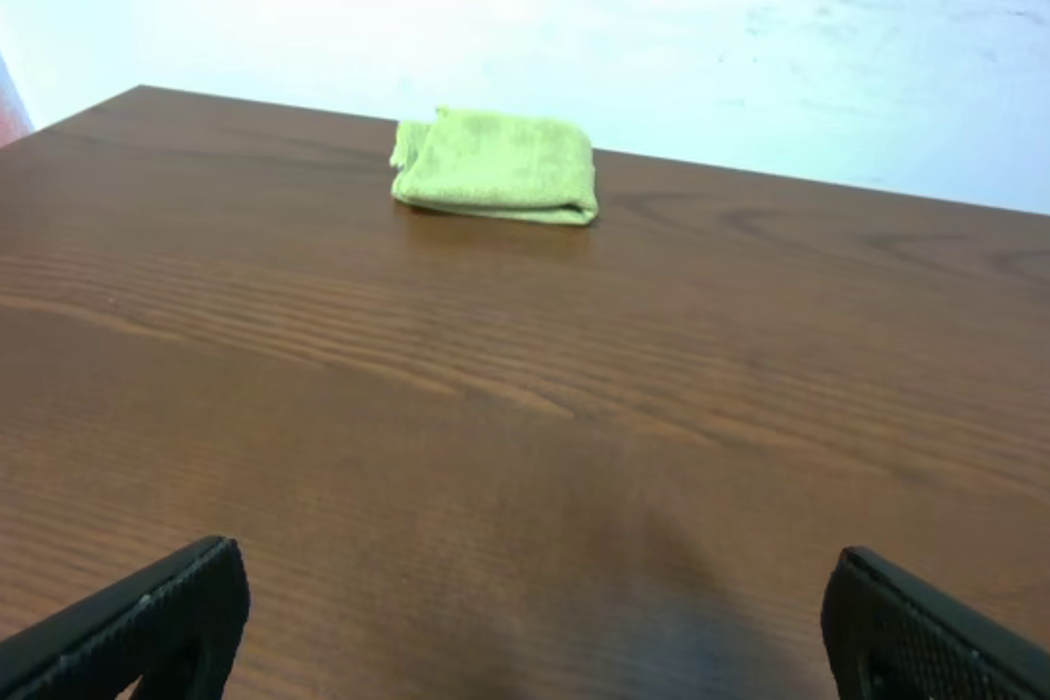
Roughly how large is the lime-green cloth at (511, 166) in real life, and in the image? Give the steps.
True size ≈ 15.7 cm
Edge pixels: (394, 154), (593, 175)
Size in pixels = √((593 - 394)² + (175 - 154)²) = 200 px
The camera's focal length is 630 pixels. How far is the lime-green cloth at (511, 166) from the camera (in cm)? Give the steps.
Distance from the camera = focal length × true size / size in pixels = 630 × 15.7 / 200 = 49.5 cm
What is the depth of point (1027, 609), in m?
0.26
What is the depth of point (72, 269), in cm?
39.7
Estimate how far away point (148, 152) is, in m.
0.53
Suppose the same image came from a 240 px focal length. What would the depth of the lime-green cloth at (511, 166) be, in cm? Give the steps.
Distance from the camera = focal length × true size / size in pixels = 240 × 15.7 / 200 = 18.8 cm
